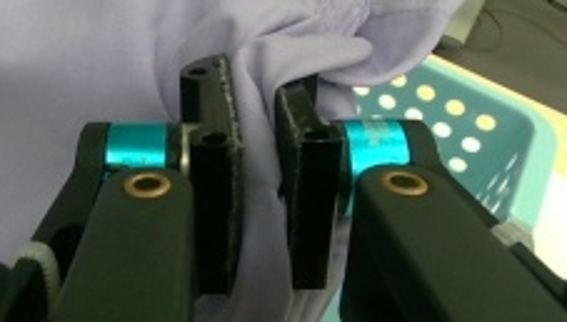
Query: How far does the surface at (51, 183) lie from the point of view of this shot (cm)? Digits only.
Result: 10.4
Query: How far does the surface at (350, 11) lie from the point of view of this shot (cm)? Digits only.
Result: 12.5
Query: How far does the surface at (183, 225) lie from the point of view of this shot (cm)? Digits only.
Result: 6.6
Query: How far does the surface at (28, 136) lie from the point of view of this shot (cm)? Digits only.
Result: 10.4
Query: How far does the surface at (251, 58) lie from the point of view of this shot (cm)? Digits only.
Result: 10.6
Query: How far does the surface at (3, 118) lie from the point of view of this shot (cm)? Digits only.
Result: 10.3
